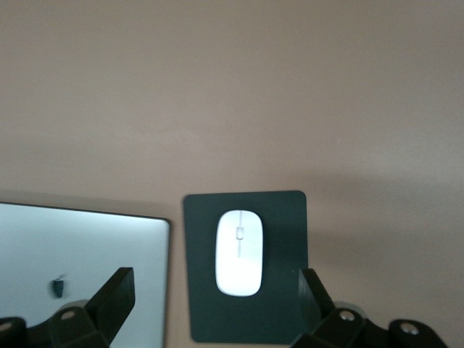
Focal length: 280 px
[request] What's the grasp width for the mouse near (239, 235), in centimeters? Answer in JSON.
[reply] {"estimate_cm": 5.9}
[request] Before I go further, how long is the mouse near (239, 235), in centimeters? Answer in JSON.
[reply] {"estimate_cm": 10.9}
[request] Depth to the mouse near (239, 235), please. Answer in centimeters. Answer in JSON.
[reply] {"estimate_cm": 34.9}
